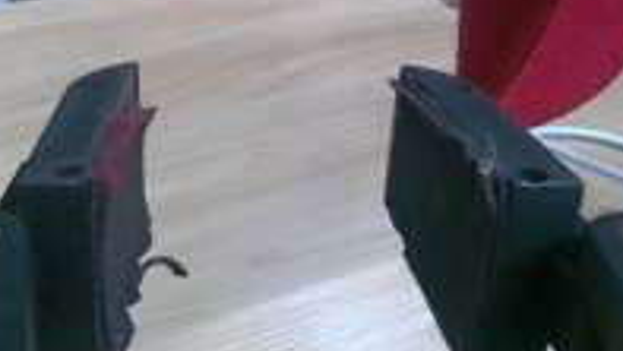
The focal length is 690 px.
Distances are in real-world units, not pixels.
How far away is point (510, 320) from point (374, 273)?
0.227 meters

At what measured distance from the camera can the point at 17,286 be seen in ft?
0.201

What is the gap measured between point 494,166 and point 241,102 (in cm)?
30.8

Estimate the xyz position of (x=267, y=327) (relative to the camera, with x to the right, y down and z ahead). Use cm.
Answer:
(-1.8, 5.8, 27.4)

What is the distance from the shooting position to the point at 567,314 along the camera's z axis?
0.251 ft

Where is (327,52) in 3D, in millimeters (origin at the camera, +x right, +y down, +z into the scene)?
(9, -78, 435)

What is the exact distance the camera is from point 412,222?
0.099m

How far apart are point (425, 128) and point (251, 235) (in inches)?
8.73

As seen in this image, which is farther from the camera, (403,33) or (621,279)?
(403,33)

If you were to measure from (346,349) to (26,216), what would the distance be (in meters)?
0.217

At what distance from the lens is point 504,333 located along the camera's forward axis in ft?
0.272

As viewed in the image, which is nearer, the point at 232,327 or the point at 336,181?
the point at 232,327

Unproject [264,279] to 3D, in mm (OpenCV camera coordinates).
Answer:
(-21, 43, 291)

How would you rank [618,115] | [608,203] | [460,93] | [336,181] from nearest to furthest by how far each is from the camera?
[460,93] → [336,181] → [608,203] → [618,115]

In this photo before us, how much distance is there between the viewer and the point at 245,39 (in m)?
0.431

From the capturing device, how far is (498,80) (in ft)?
0.417

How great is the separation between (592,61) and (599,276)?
14.0 cm

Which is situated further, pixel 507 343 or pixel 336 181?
pixel 336 181

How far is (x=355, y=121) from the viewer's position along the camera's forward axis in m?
0.387

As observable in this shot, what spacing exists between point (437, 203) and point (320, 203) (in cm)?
24.2

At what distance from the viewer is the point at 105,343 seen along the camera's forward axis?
0.261ft

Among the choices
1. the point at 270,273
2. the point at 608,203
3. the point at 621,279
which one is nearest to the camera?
the point at 621,279

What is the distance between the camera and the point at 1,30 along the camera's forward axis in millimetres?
389
